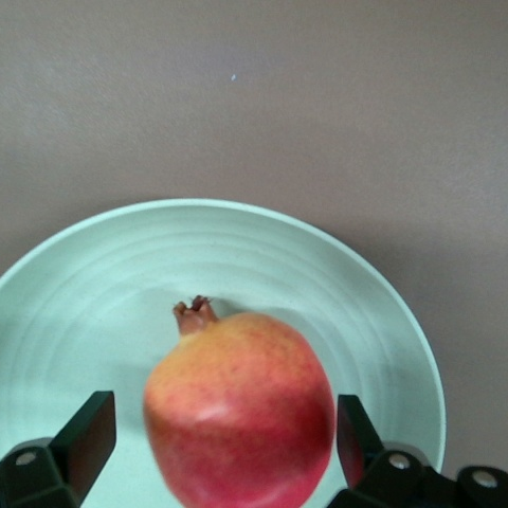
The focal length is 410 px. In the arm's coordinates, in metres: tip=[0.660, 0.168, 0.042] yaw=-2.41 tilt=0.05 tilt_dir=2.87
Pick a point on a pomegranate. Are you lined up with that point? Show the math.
Pomegranate: pixel (238, 401)
Going straight down, the gripper lands at: (229, 404)
Offset right in the image ≈ 0.003 m
Offset up in the image ≈ 0.014 m
Image right, in the arm's axes = (cos(yaw), sin(yaw)) = (cos(-2.41), sin(-2.41)) = (-0.744, -0.668)
Image up, in the arm's axes = (-sin(yaw), cos(yaw)) = (0.668, -0.744)
Move = offset right × image right + offset up × image up = 0.003 × (-0.744, -0.668) + 0.014 × (0.668, -0.744) = (0.007, -0.012) m
Goal = tip + move = (0.660, 0.168) + (0.007, -0.012) = (0.667, 0.156) m
Length of the move = √(0.007² + (-0.012)²) = 0.014 m
Lined up (within 0.02 m)? 0.014 < 0.02, so yes
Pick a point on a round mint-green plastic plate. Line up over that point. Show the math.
Round mint-green plastic plate: pixel (76, 322)
Going straight down, the gripper lands at: (229, 404)
Offset right in the image ≈ -0.072 m
Offset up in the image ≈ 0.024 m
Image right, in the arm's axes = (cos(yaw), sin(yaw)) = (cos(-2.41), sin(-2.41)) = (-0.744, -0.668)
Image up, in the arm's axes = (-sin(yaw), cos(yaw)) = (0.668, -0.744)
Move = offset right × image right + offset up × image up = -0.072 × (-0.744, -0.668) + 0.024 × (0.668, -0.744) = (0.070, 0.030) m
Goal = tip + move = (0.660, 0.168) + (0.070, 0.030) = (0.730, 0.198) m
Length of the move = √(0.070² + 0.030²) = 0.076 m
Lined up to begin with (within 0.02 m)? 0.076 ≥ 0.02, so no
